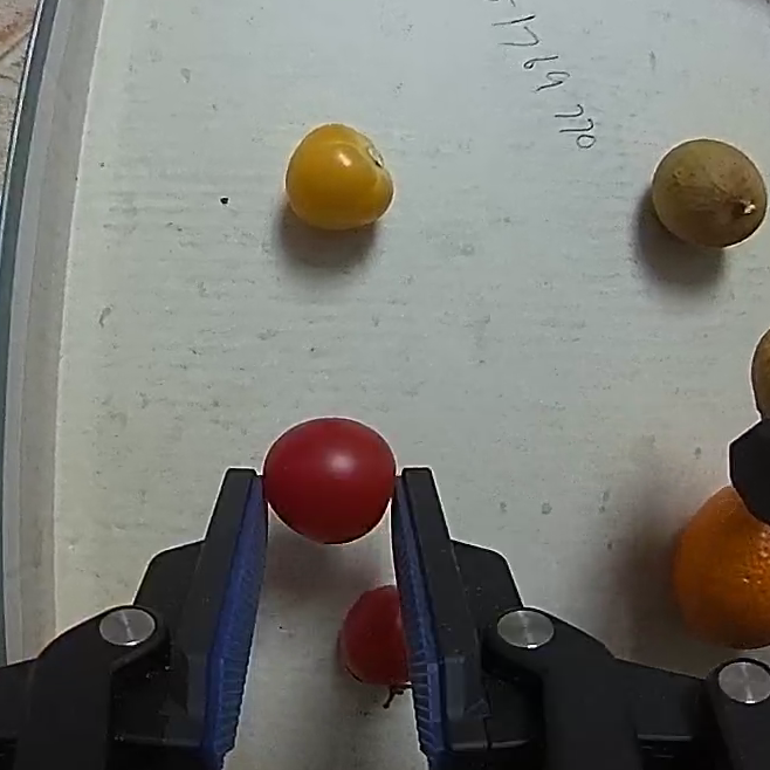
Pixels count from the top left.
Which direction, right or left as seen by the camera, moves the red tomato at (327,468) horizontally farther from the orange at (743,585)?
left

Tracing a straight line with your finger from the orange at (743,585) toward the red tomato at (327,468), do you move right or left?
left

